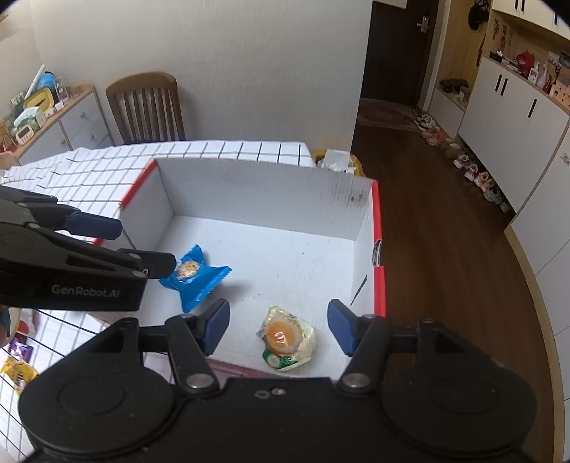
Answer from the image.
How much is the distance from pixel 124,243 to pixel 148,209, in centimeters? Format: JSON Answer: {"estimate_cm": 6.1}
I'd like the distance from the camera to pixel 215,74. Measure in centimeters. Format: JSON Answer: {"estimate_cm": 96.4}
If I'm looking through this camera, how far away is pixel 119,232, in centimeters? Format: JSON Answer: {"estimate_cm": 19.5}
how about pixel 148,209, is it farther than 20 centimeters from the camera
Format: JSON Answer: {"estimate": true}
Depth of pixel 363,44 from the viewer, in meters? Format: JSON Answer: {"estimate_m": 0.828}
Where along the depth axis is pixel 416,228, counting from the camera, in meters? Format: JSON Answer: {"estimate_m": 1.376}
